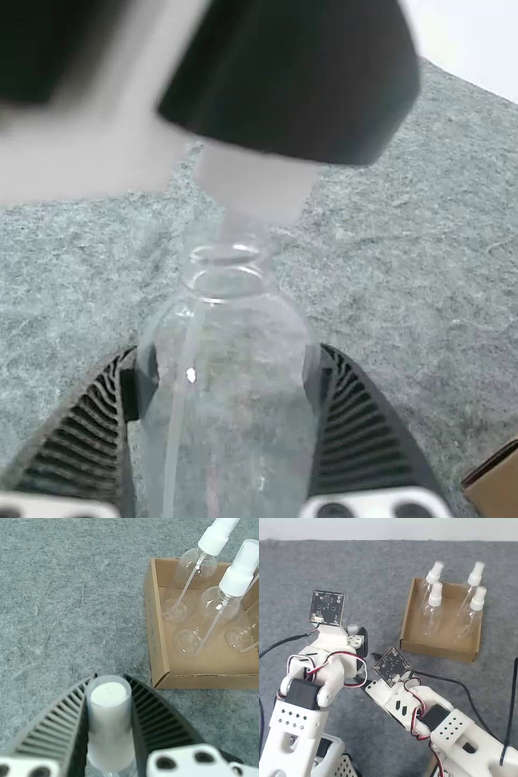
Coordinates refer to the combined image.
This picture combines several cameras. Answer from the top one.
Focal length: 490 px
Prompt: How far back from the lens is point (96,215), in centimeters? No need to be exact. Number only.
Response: 27

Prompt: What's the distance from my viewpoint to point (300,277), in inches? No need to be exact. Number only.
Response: 10

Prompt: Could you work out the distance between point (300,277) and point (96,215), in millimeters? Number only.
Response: 117

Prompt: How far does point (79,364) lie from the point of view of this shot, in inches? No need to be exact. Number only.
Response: 8

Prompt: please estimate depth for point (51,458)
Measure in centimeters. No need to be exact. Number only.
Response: 9

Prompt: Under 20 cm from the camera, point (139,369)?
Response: yes

